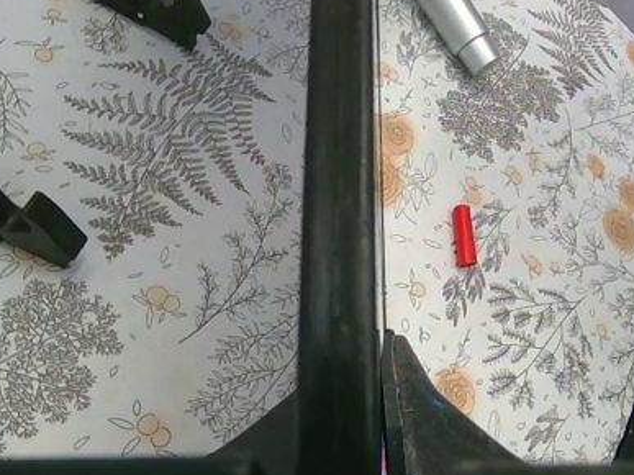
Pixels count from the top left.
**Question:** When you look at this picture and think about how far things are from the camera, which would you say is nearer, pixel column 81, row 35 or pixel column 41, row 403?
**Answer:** pixel column 41, row 403

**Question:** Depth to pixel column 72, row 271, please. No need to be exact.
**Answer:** 30 cm

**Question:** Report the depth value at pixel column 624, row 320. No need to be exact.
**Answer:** 44 cm

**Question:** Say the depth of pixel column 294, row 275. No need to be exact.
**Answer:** 35 cm

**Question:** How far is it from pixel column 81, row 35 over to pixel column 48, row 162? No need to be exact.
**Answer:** 8 cm

